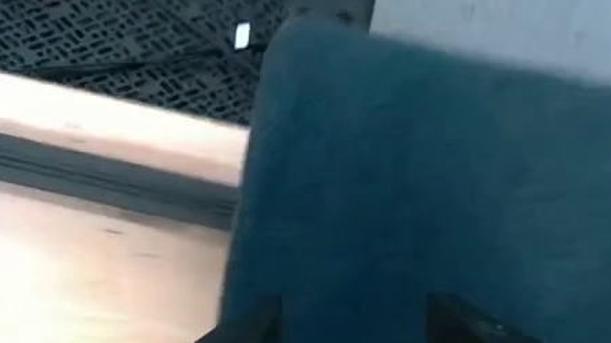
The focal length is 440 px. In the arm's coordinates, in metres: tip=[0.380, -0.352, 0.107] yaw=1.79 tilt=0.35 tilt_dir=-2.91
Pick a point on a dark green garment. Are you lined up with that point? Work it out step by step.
Dark green garment: at (481, 191)
Where the gripper would land: (341, 287)
Offset right in the picture ≈ 0.045 m
Offset up in the picture ≈ 0.032 m
Picture right, in the arm's axes = (cos(yaw), sin(yaw)) = (cos(1.79), sin(1.79)) = (-0.217, 0.976)
Picture up, in the arm's axes = (-sin(yaw), cos(yaw)) = (-0.976, -0.217)
Move = offset right × picture right + offset up × picture up = 0.045 × (-0.217, 0.976) + 0.032 × (-0.976, -0.217) = (-0.041, 0.037) m
New position = tip + move = (0.380, -0.352) + (-0.041, 0.037) = (0.339, -0.315) m
Distance to move = √((-0.041)² + 0.037²) = 0.055 m
Lined up (within 0.02 m)? 0.055 ≥ 0.02, so no
